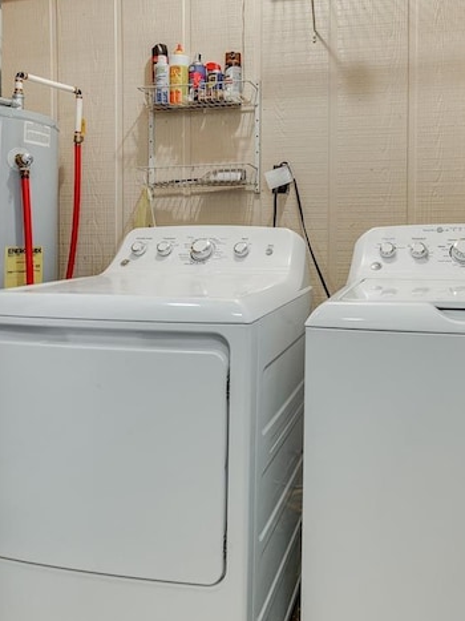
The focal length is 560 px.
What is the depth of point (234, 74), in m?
2.12
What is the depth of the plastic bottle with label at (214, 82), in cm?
212.5
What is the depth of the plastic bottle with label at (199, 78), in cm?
215.0
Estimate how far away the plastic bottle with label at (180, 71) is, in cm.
217.2
